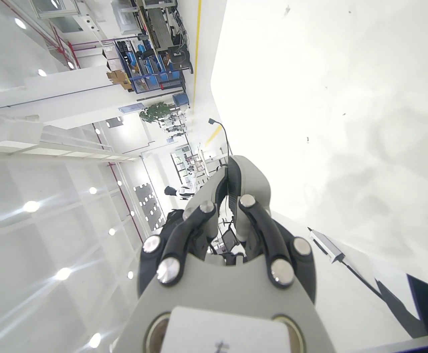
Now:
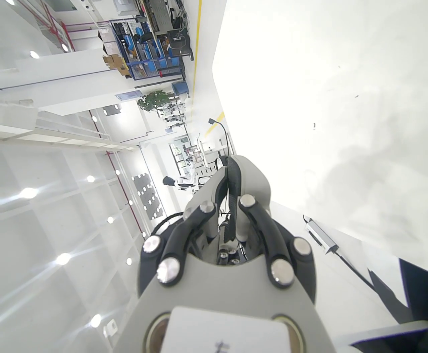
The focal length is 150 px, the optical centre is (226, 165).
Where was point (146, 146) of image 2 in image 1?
[148, 156]
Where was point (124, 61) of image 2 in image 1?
[126, 76]
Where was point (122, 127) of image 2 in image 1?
[124, 138]
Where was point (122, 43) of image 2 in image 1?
[125, 60]
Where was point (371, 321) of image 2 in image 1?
[383, 334]
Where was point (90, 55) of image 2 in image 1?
[94, 72]
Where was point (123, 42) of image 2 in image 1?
[126, 58]
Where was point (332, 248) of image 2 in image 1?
[338, 257]
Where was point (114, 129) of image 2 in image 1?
[117, 141]
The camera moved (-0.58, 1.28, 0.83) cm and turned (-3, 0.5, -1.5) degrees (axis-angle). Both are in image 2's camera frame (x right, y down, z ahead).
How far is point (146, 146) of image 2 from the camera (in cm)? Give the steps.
Match in image 1: (148, 156)
Lens distortion: small
With the camera's turn undone = (148, 156) rotated by (3, -0.5, 1.5) degrees = (146, 146)
Shift in x = 146 - 146 = 0 px, too small to triangulate
Estimated depth ≈ 661.8 cm
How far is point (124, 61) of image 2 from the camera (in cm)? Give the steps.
Match in image 1: (126, 76)
Lens distortion: small
With the camera's turn undone = (126, 76) rotated by (3, -0.5, 1.5) degrees = (123, 62)
Shift in x = 123 - 124 = -1 px, too small to triangulate
Estimated depth ≈ 395.3 cm
